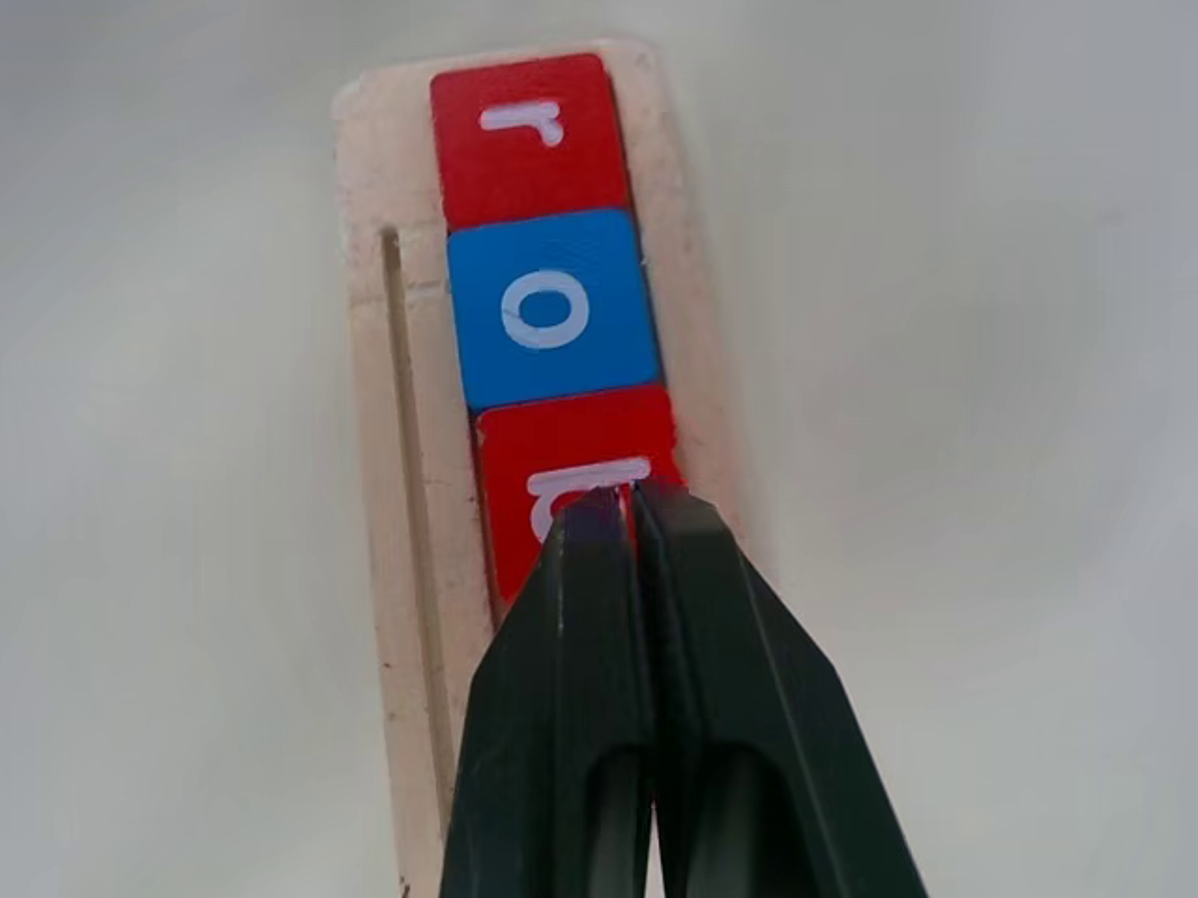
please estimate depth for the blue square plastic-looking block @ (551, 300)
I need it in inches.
4.7 in
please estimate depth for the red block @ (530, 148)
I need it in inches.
4.9 in
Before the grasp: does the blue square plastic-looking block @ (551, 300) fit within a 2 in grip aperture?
yes
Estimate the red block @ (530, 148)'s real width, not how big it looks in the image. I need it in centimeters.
3.1 cm
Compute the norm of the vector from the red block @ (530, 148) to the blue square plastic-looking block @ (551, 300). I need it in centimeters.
2.8 cm
